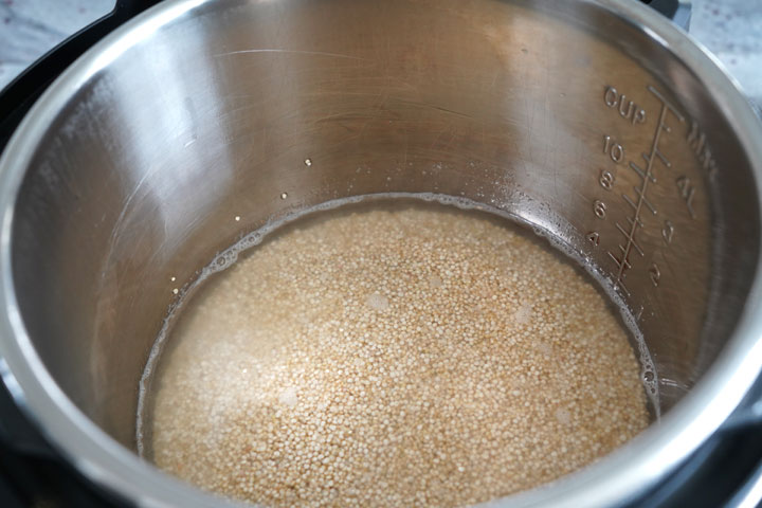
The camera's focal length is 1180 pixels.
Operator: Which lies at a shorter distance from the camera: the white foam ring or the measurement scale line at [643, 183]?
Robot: The measurement scale line.
